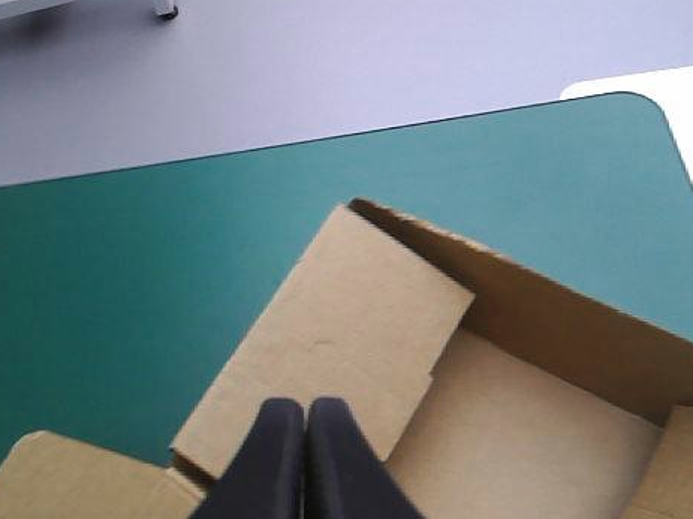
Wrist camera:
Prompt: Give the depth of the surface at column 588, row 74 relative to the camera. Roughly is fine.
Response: 4 feet

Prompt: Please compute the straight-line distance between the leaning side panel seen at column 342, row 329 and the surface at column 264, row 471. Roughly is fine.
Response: 1 foot

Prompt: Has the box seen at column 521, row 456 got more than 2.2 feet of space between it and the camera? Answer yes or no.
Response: no

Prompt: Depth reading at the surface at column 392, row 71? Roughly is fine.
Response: 5 feet

